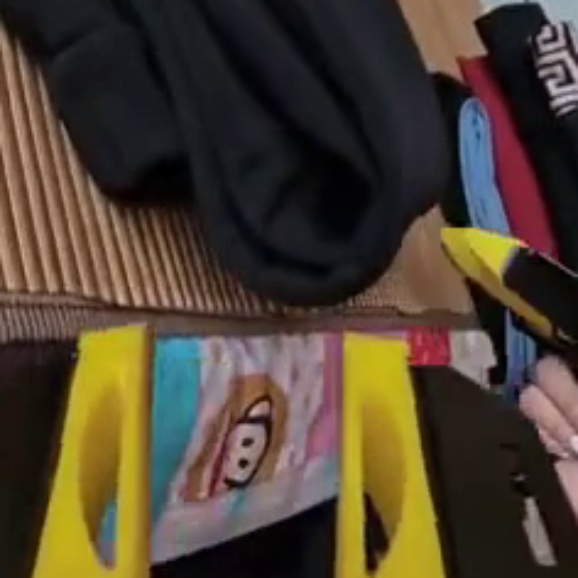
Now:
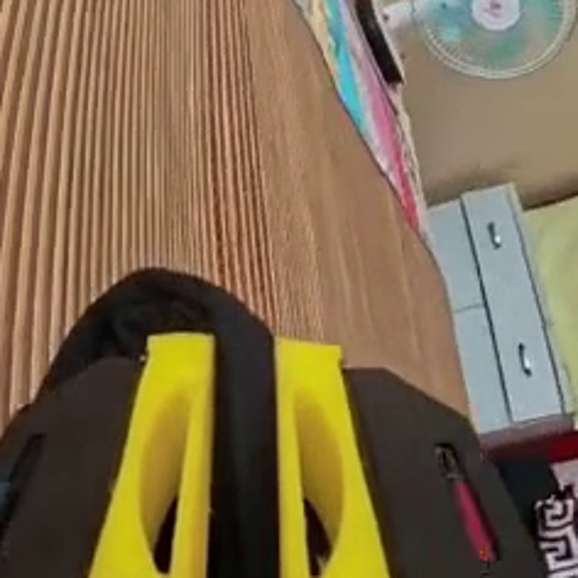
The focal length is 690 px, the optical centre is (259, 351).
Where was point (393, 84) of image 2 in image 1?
out of view
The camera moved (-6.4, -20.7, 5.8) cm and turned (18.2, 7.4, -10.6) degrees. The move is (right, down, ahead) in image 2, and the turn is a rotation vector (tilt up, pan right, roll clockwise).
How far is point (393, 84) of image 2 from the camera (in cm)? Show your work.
In image 1: out of view, so can't triangulate
Estimated depth ≈ 165.3 cm
